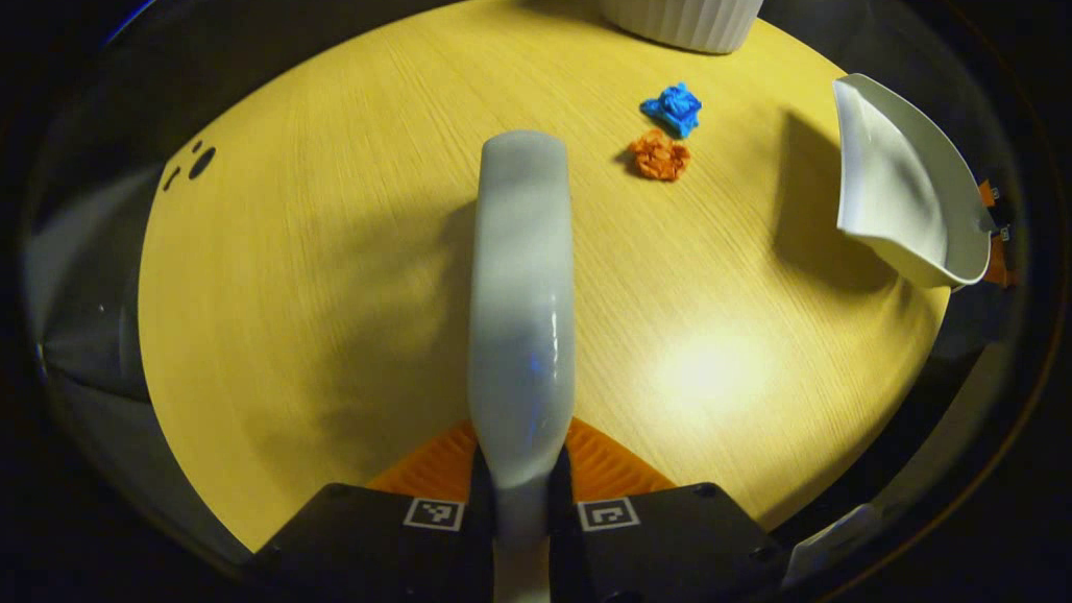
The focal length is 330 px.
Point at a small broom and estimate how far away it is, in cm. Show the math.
Location: (520, 282)
Endpoints: (467, 383), (574, 383)
Apparent size = 574 − 467 = 107 px
Actual size ≈ 3.5 cm
Depth = focal length × actual size / apparent size = 330 × 3.5 / 107 = 10.8 cm
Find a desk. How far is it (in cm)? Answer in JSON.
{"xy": [318, 251], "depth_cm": 19.0}
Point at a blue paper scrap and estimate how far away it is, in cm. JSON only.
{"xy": [672, 110], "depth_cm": 18.9}
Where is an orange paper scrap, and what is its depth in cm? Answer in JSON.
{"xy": [660, 155], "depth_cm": 17.1}
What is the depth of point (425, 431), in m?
0.147
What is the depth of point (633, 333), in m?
0.156
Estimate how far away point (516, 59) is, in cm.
24.4
